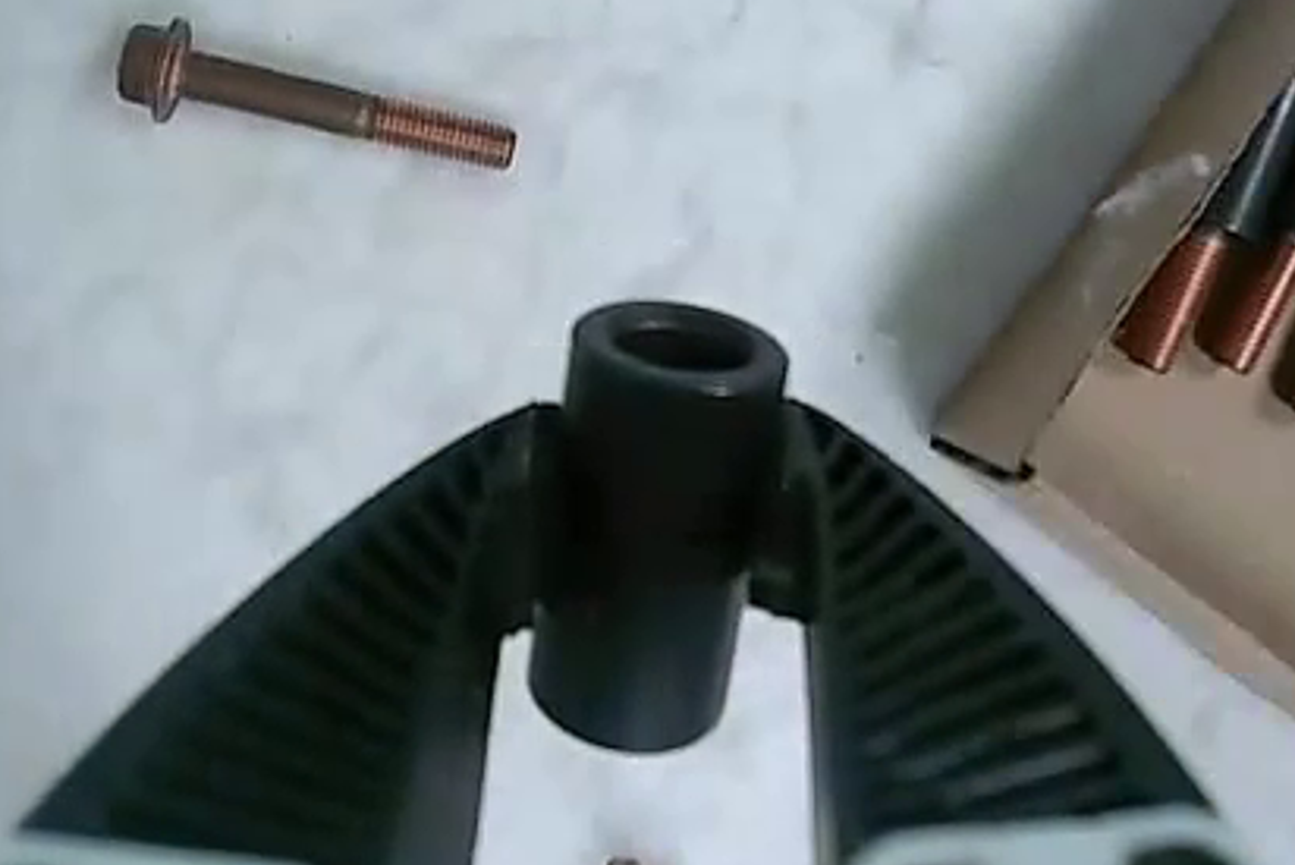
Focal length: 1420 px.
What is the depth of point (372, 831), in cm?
8.4
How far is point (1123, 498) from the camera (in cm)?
28.9
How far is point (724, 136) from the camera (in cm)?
28.3
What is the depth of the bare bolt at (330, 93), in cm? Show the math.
Real span ≈ 6.1 cm
Opposite edges: (118, 63), (457, 111)
Span in pixels = √((457 − 118)² + (111 − 63)²) = 342 px
Distance = focal length × real span / span in pixels = 1420 × 6.1 / 342 = 25.3 cm
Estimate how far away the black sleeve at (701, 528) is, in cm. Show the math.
Real span ≈ 2.4 cm
Opposite edges: (545, 528), (809, 528)
Span in pixels = 809 − 545 = 264 px
Distance = focal length × real span / span in pixels = 1420 × 2.4 / 264 = 12.9 cm
